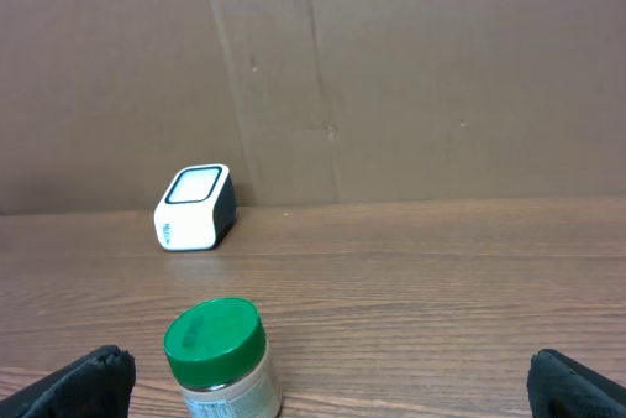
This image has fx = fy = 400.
[request] Could you estimate how far the green lid is from the camera, in inches? Round it. Tell me briefly.
[reply] The range from the camera to the green lid is 10 inches.
[request] Does the green lid measure wider than 1.6 inches across?
[reply] yes
